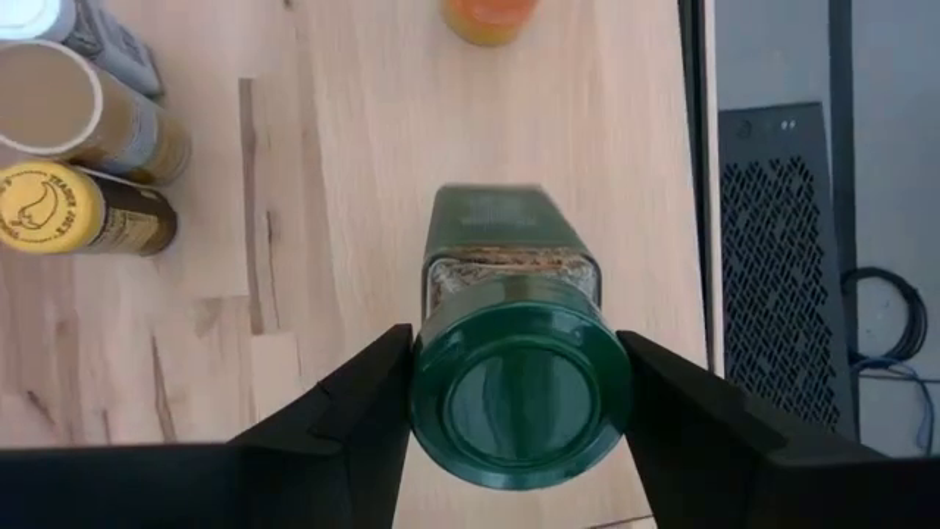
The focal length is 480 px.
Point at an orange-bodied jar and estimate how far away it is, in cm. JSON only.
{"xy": [481, 28], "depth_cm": 22.3}
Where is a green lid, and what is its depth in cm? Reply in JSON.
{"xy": [520, 387], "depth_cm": 8.9}
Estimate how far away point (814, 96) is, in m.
1.29
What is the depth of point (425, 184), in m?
0.24
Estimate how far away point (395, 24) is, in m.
0.23
